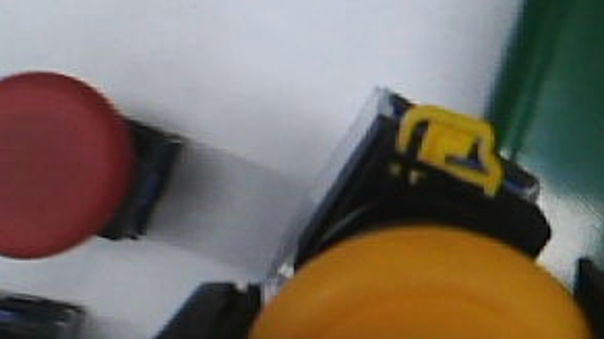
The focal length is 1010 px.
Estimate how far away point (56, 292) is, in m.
0.276
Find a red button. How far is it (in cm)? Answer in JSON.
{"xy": [36, 158], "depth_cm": 20.5}
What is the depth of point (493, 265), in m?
0.110
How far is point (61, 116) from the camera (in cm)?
20.6
